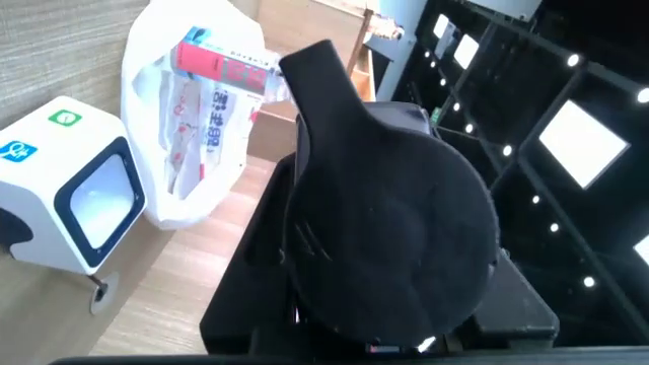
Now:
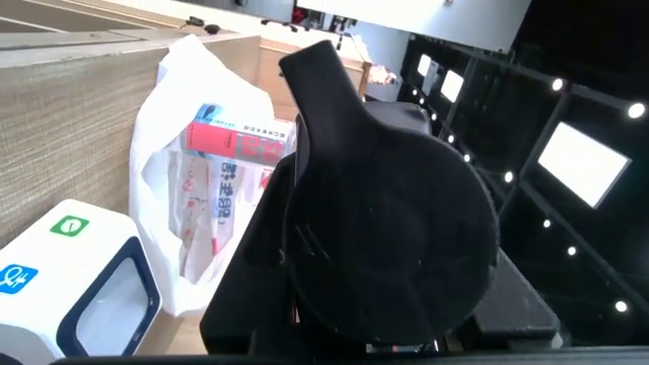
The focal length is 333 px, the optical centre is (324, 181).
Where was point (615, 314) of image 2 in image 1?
[582, 289]
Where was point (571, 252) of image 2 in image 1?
[553, 229]
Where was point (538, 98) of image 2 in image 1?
[551, 73]
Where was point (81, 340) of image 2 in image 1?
[75, 213]
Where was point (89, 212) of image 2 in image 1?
[83, 109]
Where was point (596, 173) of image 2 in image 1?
[593, 155]
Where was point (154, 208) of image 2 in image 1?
[143, 119]
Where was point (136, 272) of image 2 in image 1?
[123, 168]
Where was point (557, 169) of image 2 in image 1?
[555, 148]
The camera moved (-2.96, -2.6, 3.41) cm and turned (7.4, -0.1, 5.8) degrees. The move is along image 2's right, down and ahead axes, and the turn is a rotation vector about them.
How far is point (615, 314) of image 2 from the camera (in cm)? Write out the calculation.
In image 1: (582, 289)
Lens distortion: small
Without the rotation = (582, 289) rotated by (-7.4, 0.1, -5.8) degrees = (607, 310)
Shift in x = 607 - 615 = -8 px, too small to triangulate
Depth ≈ 290.4 cm
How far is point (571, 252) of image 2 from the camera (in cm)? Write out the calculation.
In image 1: (553, 229)
Lens distortion: small
Without the rotation = (553, 229) rotated by (-7.4, 0.1, -5.8) degrees = (565, 250)
Shift in x = 565 - 571 = -6 px, too small to triangulate
Depth ≈ 333.0 cm
